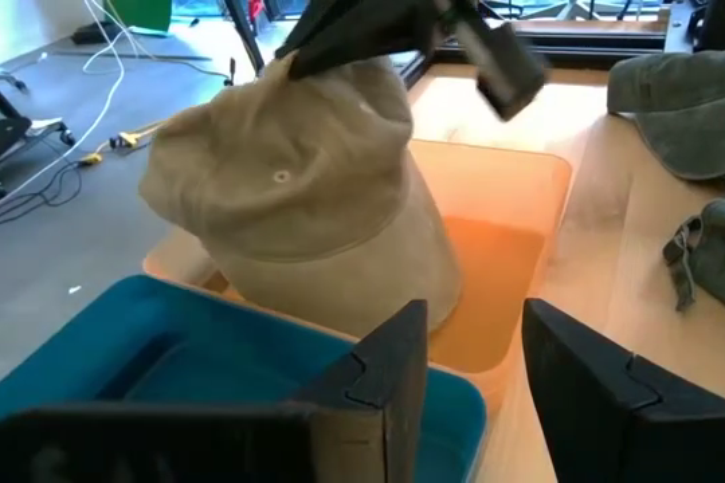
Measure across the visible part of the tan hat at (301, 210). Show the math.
Real size: about 13.3 cm
Edge pixels: (199, 241), (420, 175)
Size in the image = sqrt((420 - 199)^2 + (241 - 175)^2) = 231 px
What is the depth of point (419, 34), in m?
0.220
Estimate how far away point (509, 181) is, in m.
0.342
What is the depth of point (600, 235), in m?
0.345
